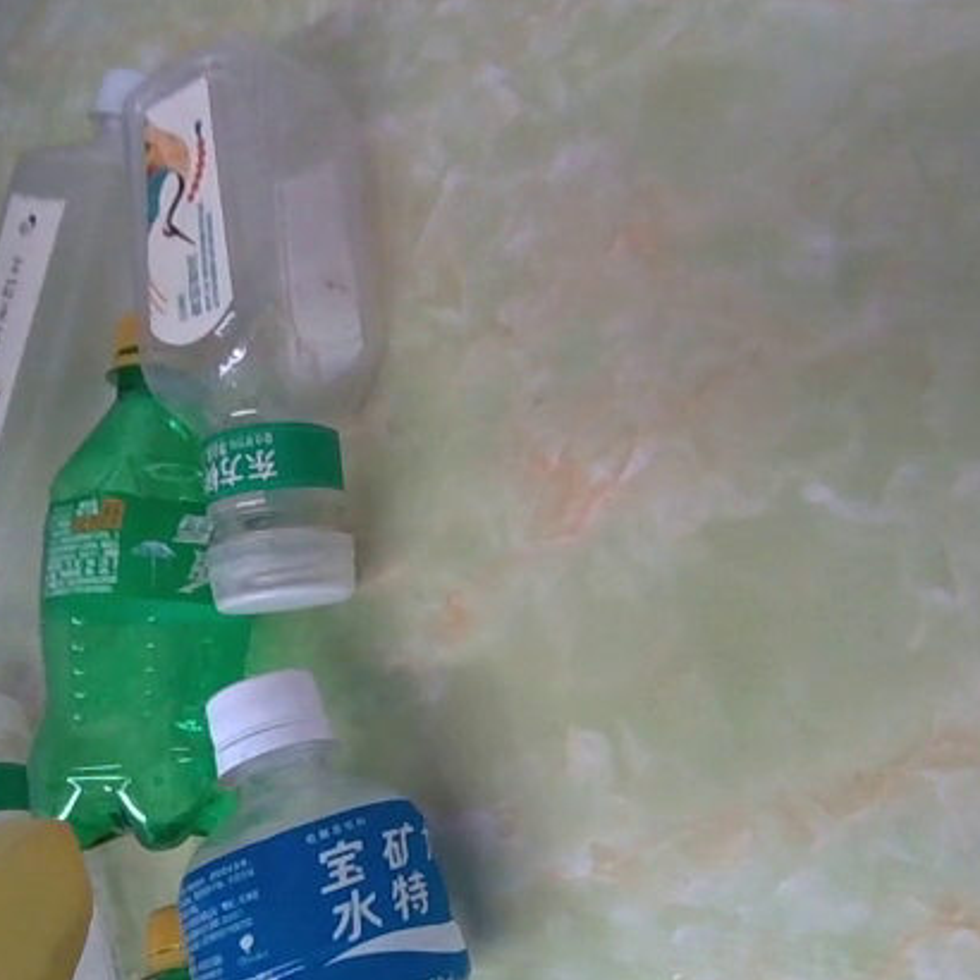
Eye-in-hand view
To tow the green bottle located at x=118, y=610 toward the nearer side edge of the picture, do you pull it left?
Answer: Yes.
Which side edge of the frame is the blue-labelled bottle located at x=321, y=885 farthest from: left or right?
Answer: Right.
Were the wrist camera rolled upside down about its lens axis, would the blue-labelled bottle located at x=321, y=885 show up to the left or right of the green bottle located at x=118, y=610?
Answer: Left.
